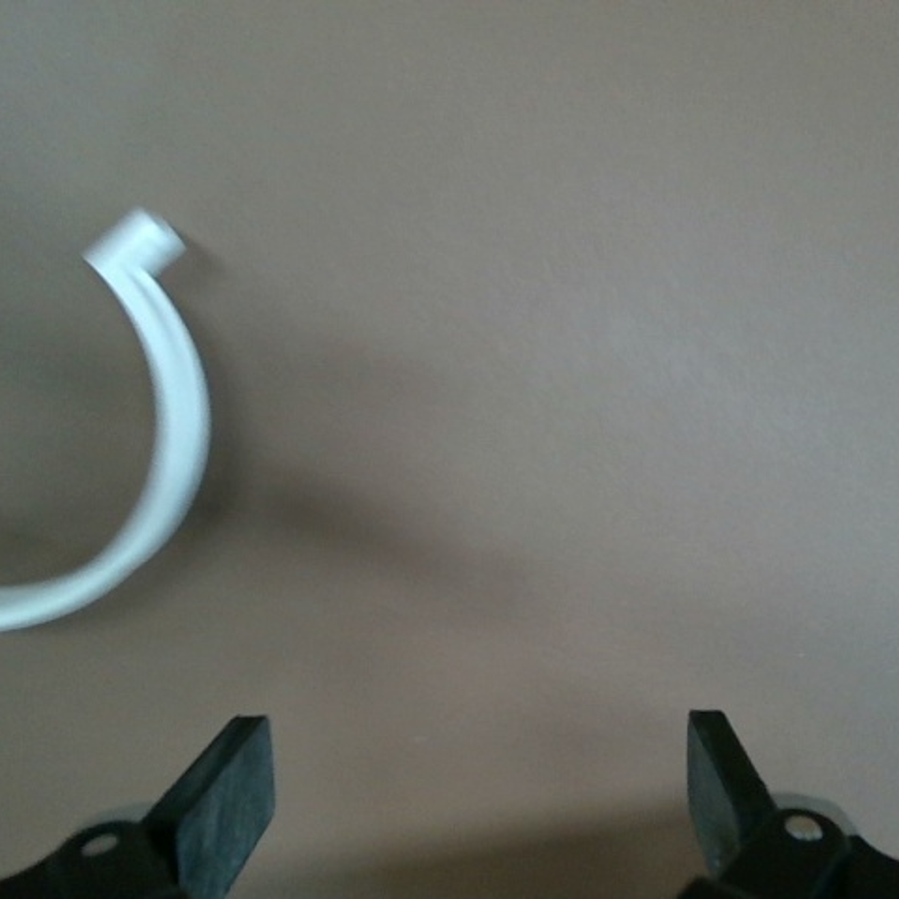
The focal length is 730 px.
**Question:** Where in the image do you see the white curved hook, and how far from the camera (in cm)?
**Answer:** x=160, y=429, 27.5 cm

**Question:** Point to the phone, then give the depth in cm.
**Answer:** Phone not visible

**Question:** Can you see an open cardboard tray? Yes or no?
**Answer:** No

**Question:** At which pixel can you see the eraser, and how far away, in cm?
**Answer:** Eraser not visible

